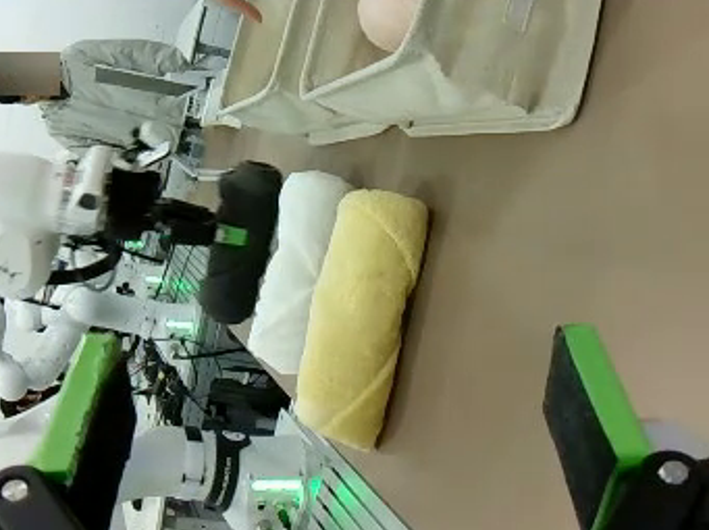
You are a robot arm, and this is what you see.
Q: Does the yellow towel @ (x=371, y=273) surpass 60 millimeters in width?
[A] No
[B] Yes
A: B
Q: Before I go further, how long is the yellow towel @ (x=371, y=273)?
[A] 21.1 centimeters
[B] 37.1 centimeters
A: A
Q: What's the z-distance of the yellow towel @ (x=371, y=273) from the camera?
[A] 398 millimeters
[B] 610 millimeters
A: B
